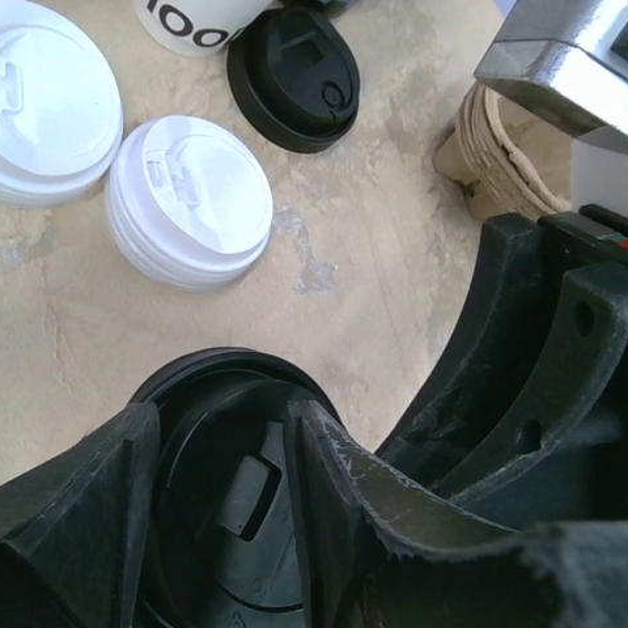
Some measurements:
Hey, is the black lid seen at (292,71) within 100 millimetres of your fingertips right now? Write 1 for yes and 0 for no.
Answer:
0
How far left or right should I steer the arm to line up with the white cup seen at (200,35)?
Answer:
20 millimetres left
remaining fingertip advance to the white cup seen at (200,35)?
Answer:
233 millimetres
